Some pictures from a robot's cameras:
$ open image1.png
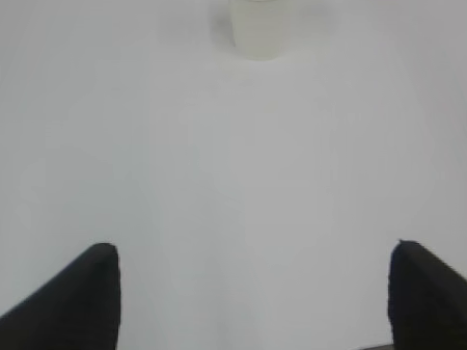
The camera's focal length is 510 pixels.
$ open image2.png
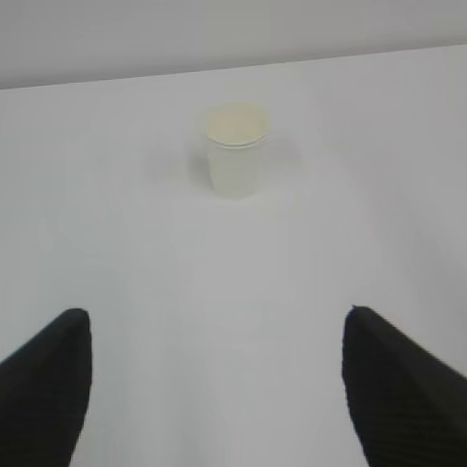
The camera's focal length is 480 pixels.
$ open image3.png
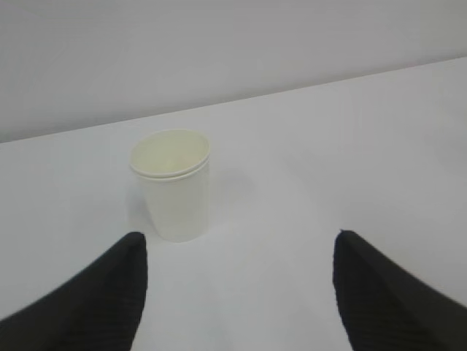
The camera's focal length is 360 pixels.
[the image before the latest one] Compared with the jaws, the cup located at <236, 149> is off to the right.
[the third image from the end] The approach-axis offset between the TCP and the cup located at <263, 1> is three hundred seventy-one millimetres.
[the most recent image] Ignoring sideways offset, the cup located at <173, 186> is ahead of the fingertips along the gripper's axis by one hundred sixty-four millimetres.
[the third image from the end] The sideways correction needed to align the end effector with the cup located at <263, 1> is eleven millimetres to the right.
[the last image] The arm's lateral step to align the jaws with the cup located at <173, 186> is fifty-two millimetres to the left.
